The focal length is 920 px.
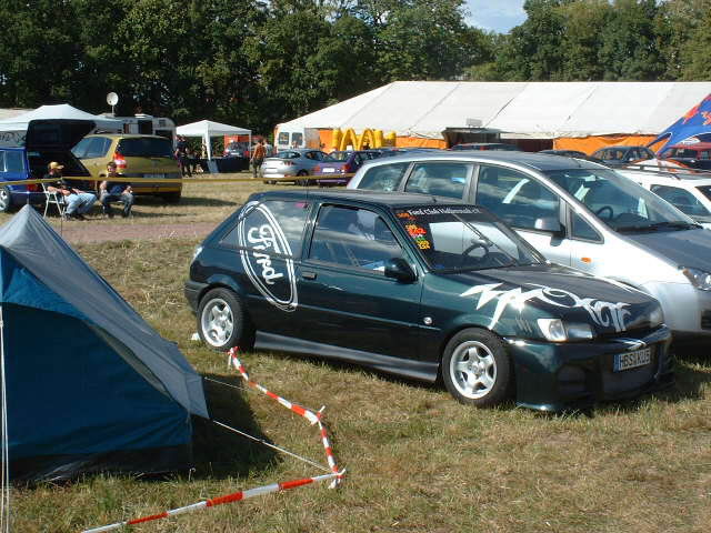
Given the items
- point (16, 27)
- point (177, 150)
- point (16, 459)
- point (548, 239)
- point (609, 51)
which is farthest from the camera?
point (609, 51)

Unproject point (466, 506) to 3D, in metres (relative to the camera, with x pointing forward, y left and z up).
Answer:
(4.79, -0.58, -1.26)

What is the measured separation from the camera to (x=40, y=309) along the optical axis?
4902mm

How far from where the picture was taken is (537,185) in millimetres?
8547

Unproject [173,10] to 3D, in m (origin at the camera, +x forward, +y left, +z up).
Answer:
(60.12, 11.93, 16.81)

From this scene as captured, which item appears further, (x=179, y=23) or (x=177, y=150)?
(x=179, y=23)

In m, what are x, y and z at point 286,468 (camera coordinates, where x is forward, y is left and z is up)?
(5.30, 0.40, -1.17)

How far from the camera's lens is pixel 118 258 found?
1258 cm

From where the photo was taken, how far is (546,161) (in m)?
8.93

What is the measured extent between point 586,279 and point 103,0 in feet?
184

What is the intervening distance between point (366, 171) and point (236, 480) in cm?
518

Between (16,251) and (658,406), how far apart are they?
4.38 metres

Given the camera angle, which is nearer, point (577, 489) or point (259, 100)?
point (577, 489)

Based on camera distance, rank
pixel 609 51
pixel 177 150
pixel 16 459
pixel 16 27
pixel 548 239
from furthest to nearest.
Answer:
pixel 609 51, pixel 16 27, pixel 177 150, pixel 548 239, pixel 16 459

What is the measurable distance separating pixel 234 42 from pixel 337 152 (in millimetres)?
31549

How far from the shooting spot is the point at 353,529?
4.50 meters

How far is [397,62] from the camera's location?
221 ft

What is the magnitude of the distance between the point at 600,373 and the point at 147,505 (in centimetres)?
315

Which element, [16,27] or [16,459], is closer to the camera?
[16,459]

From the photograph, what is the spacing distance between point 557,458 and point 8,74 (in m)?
55.1

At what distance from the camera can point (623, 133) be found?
36.7 m

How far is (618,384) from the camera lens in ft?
20.8

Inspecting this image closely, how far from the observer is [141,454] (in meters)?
5.04
